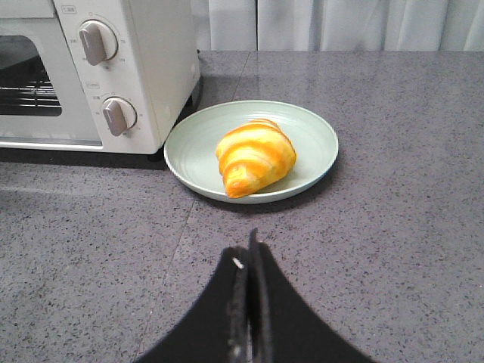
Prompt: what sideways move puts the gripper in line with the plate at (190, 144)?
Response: left: 6.5 centimetres

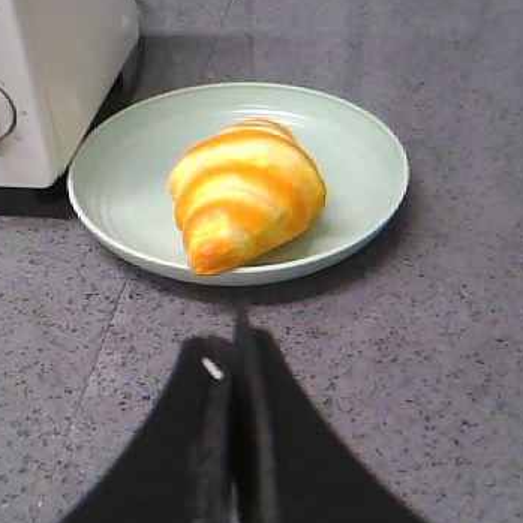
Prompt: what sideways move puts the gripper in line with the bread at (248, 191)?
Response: right: 1.1 centimetres

